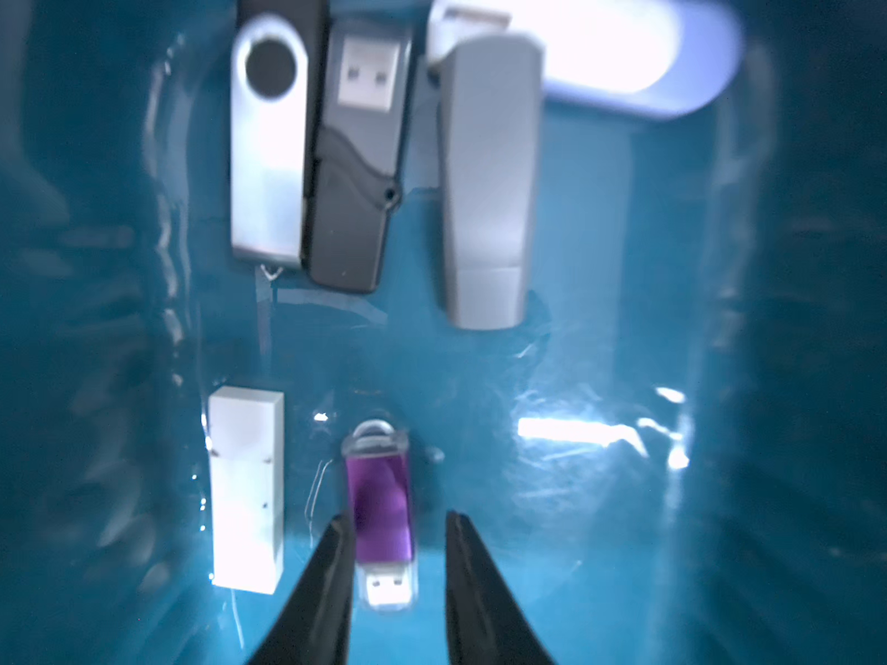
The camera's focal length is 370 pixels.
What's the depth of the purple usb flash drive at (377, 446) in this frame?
9.7 centimeters
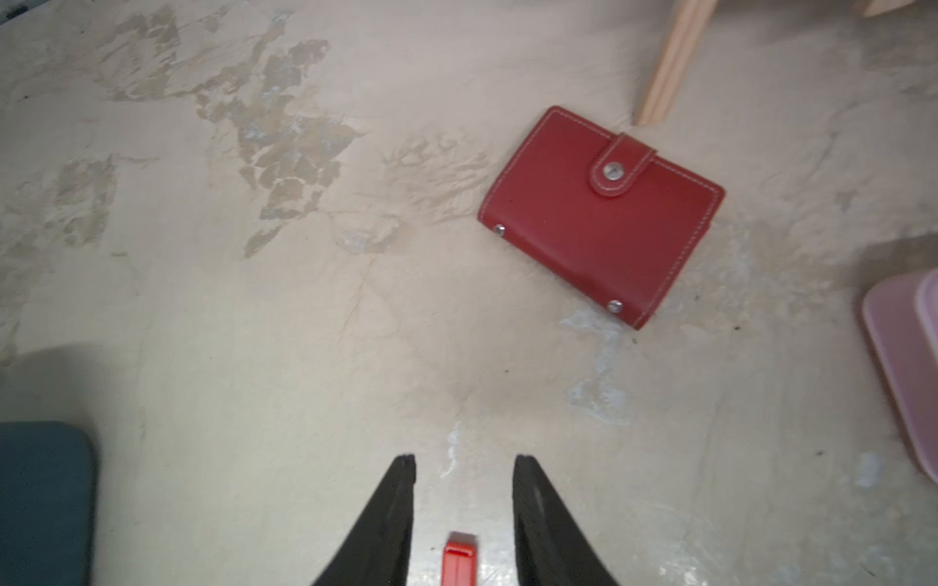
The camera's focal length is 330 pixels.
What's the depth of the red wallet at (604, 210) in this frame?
17.6 centimeters
